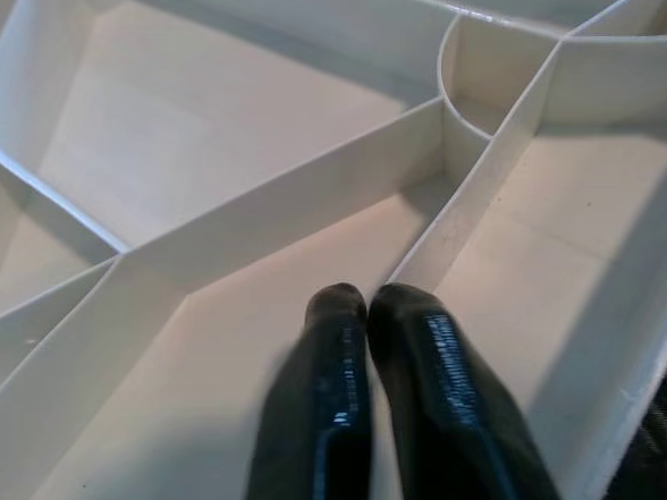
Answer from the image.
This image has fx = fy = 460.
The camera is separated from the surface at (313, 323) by 3.2in.
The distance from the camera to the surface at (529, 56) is 5.2in.
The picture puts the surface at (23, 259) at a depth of 6.9in.
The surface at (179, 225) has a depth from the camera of 5.1in.
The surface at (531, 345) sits 4.5in from the camera.
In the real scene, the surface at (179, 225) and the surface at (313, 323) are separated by 2.6in, point to point.
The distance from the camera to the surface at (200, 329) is 5.6in.
